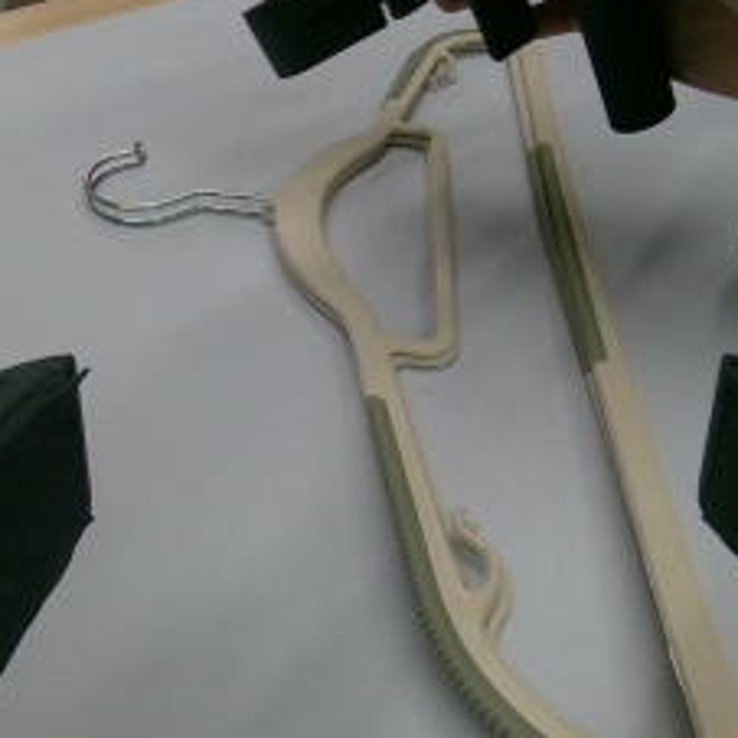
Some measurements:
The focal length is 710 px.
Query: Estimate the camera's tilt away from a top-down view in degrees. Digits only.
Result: 43
